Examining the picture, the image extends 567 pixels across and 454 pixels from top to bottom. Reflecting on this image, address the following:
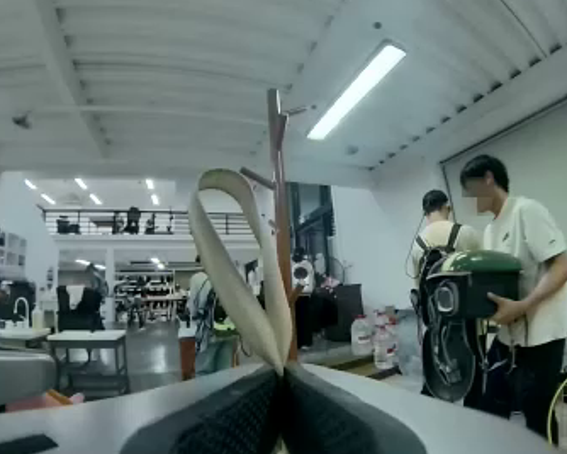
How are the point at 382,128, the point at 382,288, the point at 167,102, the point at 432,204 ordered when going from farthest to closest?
1. the point at 382,288
2. the point at 382,128
3. the point at 167,102
4. the point at 432,204

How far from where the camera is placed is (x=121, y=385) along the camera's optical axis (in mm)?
2471

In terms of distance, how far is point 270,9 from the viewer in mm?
1671

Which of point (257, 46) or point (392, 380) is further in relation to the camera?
point (392, 380)

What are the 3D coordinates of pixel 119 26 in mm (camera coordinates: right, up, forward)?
(-1322, 1648, 1568)

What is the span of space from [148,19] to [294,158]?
289.5 centimetres

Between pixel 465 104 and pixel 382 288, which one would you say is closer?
pixel 465 104

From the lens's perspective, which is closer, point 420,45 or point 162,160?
point 420,45

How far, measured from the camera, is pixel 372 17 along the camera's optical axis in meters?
1.705

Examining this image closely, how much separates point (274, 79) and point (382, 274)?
362.4 centimetres

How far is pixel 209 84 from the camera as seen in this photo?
2417mm

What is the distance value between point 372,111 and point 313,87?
957mm

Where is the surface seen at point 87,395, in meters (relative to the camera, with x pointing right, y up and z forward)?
(-2.344, -2.004, 2.261)

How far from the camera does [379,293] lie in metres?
4.478

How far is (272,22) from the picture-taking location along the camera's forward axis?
179.8 cm

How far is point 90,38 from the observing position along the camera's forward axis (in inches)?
62.41

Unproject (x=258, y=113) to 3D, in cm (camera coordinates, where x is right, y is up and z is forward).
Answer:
(-29.4, 138.2, 296.3)

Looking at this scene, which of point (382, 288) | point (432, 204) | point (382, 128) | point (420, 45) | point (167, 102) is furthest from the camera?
point (382, 288)

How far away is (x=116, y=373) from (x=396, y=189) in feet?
15.990

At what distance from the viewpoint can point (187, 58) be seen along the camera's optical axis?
205.6cm

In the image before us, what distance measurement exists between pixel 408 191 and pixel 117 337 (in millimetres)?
4590

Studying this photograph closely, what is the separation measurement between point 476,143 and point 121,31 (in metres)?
4.069

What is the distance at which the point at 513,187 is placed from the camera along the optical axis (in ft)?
8.145
